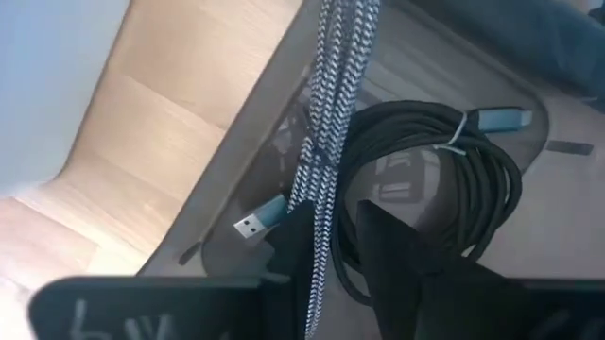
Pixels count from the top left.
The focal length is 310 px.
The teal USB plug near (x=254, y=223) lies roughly 62 mm from the fingertips.
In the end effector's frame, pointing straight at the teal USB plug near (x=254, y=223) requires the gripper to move down.
